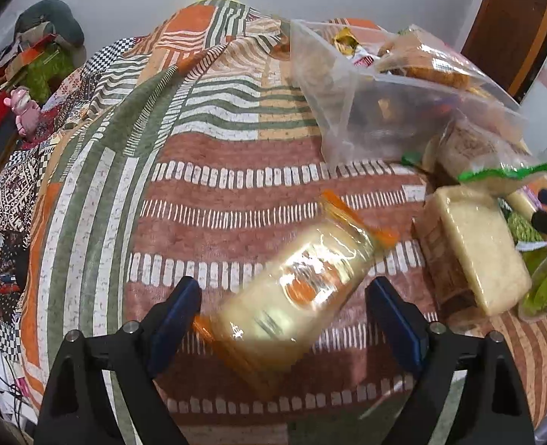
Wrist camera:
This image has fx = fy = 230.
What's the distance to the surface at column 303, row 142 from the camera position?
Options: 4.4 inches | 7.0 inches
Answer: 7.0 inches
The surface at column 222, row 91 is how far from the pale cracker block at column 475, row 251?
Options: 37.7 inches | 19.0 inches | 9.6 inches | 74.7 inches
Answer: 9.6 inches
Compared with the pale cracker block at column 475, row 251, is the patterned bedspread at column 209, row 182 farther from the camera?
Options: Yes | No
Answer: Yes
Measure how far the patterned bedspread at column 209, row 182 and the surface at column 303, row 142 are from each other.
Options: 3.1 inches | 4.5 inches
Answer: 3.1 inches
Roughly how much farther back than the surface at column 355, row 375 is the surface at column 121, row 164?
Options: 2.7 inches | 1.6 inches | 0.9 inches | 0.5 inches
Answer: 2.7 inches
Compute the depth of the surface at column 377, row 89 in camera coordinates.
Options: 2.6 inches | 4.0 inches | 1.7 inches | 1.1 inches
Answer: 4.0 inches
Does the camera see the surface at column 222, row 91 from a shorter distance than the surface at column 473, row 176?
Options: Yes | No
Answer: No
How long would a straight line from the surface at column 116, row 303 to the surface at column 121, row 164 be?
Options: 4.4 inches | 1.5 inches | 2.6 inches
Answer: 4.4 inches
